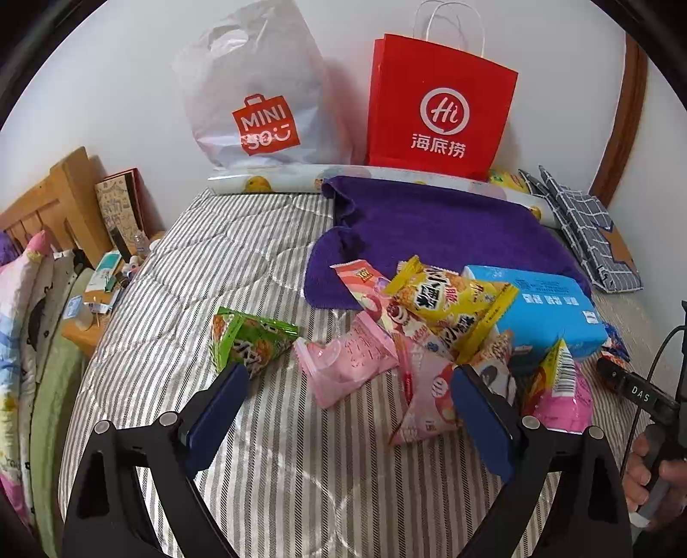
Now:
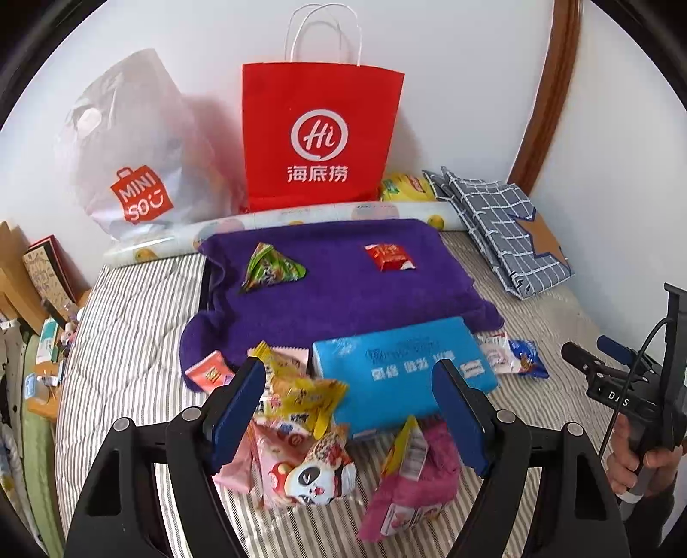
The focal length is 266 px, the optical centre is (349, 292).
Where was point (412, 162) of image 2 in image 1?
[511, 160]
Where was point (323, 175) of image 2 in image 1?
[443, 148]
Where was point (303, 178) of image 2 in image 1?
[425, 147]
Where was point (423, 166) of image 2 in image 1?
[520, 166]
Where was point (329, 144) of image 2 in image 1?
[452, 121]
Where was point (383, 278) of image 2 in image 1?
[498, 245]
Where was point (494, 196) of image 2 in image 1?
[580, 203]
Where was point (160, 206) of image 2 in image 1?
[285, 140]
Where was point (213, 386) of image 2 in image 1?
[364, 285]
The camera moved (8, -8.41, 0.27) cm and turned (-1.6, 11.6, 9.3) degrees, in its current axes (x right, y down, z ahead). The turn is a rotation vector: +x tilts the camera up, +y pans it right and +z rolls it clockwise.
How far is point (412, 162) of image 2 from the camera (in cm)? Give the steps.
In image 1: (511, 160)
Lens distortion: too large to triangulate
Depth by eye ≈ 52.2 cm
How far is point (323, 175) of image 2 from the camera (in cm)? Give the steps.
In image 1: (443, 148)
Lens distortion: too large to triangulate
Depth by eye ≈ 38.8 cm
